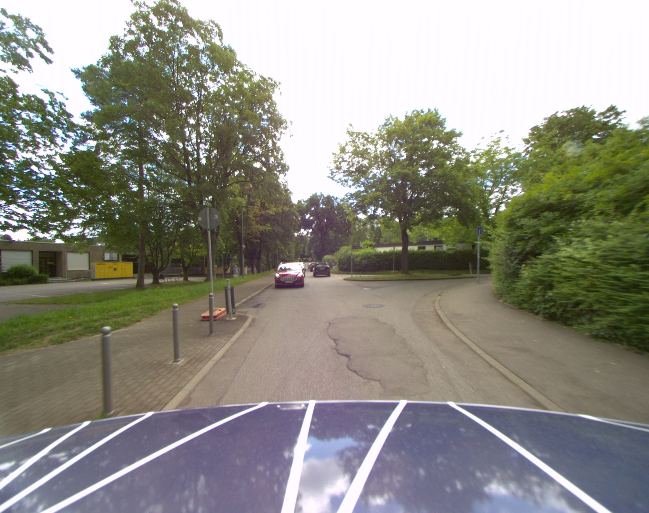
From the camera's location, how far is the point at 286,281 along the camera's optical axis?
16.3 metres

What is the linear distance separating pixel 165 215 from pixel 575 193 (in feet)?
72.6

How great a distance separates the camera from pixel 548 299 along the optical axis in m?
5.96

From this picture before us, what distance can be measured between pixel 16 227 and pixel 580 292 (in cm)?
1909

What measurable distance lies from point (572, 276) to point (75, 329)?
10856 mm

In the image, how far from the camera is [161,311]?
333 inches

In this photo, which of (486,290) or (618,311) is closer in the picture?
(618,311)

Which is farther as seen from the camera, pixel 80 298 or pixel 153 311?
pixel 80 298

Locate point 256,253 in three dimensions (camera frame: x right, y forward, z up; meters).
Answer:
(-9.03, 34.84, 0.39)

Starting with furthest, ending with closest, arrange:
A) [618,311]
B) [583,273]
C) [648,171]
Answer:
[648,171], [583,273], [618,311]

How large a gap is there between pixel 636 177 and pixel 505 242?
323 centimetres

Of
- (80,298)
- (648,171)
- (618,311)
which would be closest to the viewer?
(618,311)

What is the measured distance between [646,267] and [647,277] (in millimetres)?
168

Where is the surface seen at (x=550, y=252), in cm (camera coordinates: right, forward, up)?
(507, 635, 7)

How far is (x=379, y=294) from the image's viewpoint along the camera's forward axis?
1387 centimetres

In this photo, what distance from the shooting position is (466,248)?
36.4m

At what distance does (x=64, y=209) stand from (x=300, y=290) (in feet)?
49.1

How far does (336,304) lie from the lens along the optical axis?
11.0 metres

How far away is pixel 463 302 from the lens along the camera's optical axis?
32.4 feet

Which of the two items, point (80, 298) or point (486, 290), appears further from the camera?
point (80, 298)

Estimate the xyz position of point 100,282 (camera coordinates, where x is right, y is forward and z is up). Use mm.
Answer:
(-24728, 28481, -2840)

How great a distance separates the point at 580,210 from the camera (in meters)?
6.25

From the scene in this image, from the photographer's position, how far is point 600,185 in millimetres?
5959
